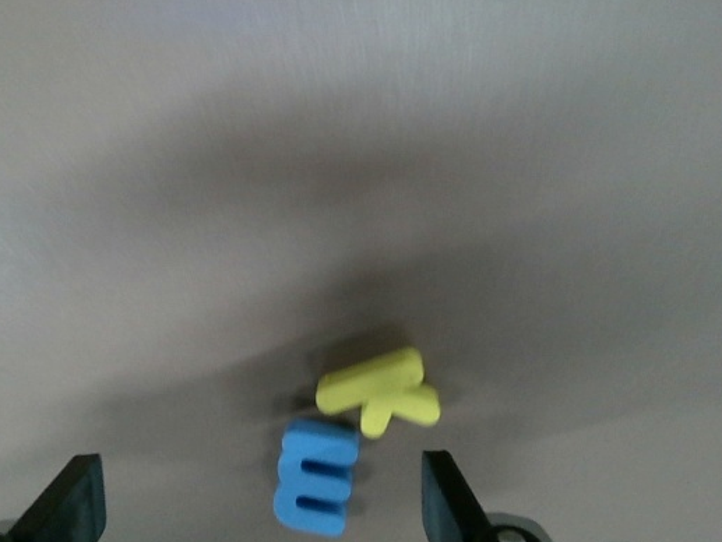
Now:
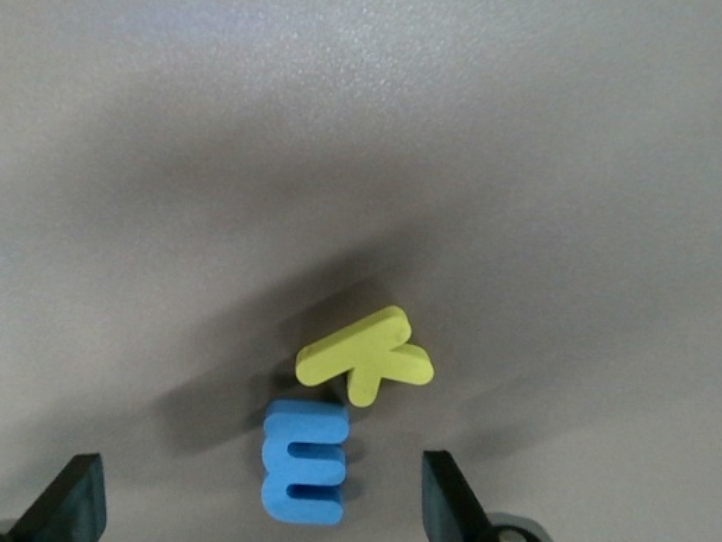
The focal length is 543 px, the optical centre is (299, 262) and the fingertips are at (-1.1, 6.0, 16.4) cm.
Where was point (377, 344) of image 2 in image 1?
[391, 384]
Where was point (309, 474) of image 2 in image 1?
[317, 489]
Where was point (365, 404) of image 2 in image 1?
[375, 434]
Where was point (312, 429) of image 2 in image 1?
[325, 450]
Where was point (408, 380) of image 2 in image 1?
[417, 418]
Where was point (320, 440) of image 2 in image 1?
[331, 461]
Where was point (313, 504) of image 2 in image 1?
[318, 516]
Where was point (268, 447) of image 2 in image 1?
[284, 461]
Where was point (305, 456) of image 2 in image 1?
[315, 472]
